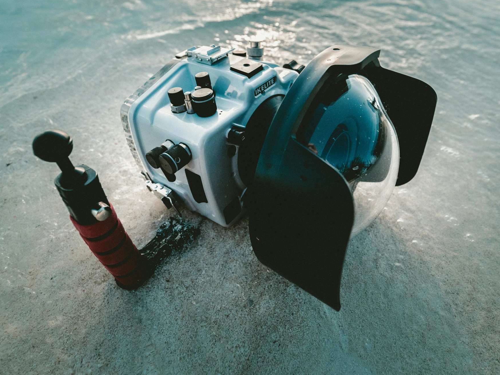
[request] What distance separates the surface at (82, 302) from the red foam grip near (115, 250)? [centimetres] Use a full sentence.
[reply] The direct distance between the surface at (82, 302) and the red foam grip near (115, 250) works out to 10.0 cm.
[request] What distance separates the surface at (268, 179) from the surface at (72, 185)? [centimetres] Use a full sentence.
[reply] The direct distance between the surface at (268, 179) and the surface at (72, 185) works out to 16.6 cm.
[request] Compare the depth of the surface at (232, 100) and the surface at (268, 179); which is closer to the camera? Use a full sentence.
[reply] Of the surface at (232, 100) and the surface at (268, 179), the camera is closer to the surface at (268, 179).
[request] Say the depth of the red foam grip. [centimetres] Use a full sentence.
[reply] The z-distance from the camera to the red foam grip is 38.6 cm.
